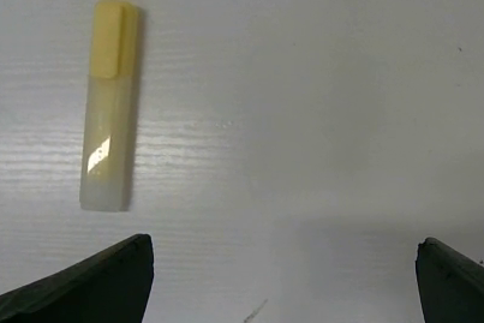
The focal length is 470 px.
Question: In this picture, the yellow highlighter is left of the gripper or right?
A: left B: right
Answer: A

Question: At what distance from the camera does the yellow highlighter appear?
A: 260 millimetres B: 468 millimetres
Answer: A

